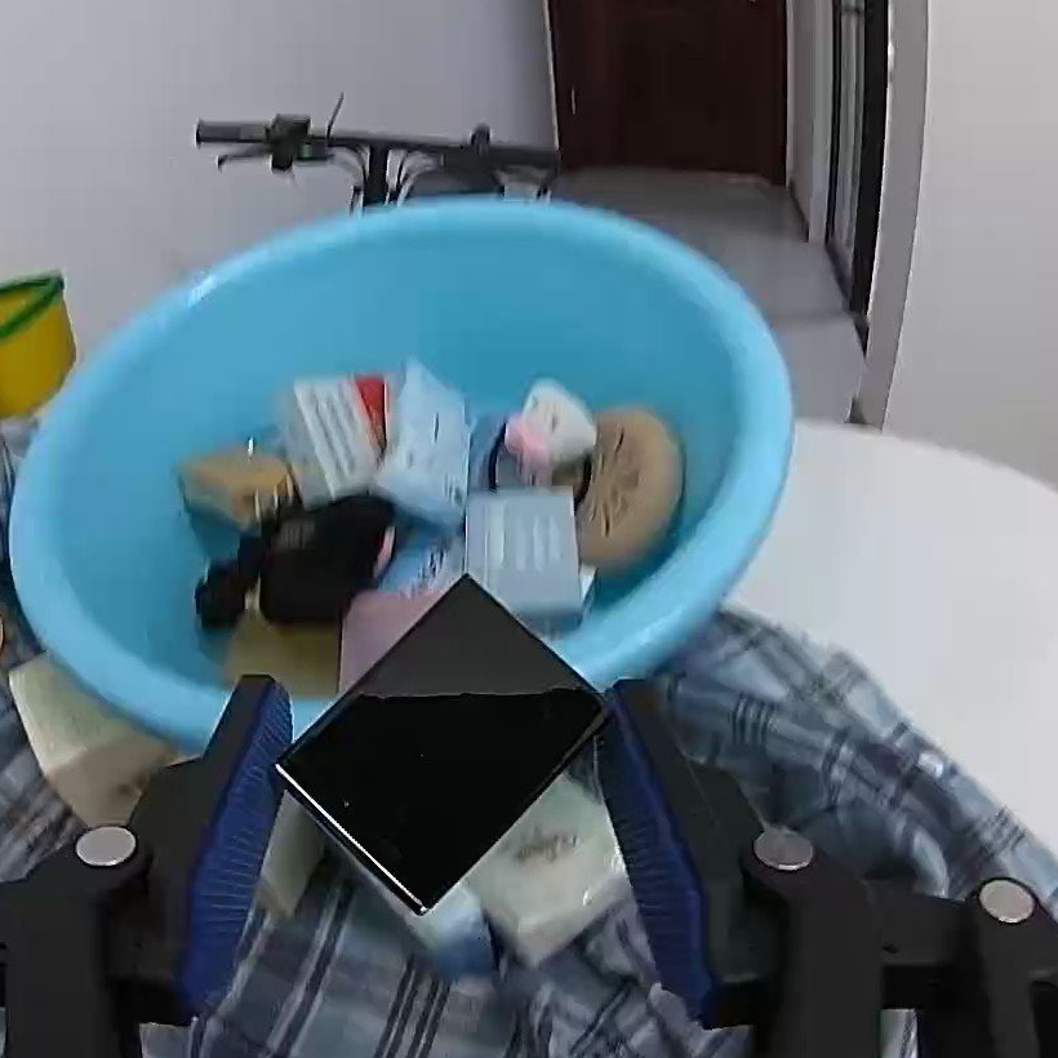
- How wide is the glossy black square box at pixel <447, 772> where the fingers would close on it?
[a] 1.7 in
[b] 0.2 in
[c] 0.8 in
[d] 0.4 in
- a
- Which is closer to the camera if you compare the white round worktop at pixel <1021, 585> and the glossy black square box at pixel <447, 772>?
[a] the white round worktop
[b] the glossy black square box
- b
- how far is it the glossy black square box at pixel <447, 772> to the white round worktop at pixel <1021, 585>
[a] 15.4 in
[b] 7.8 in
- a
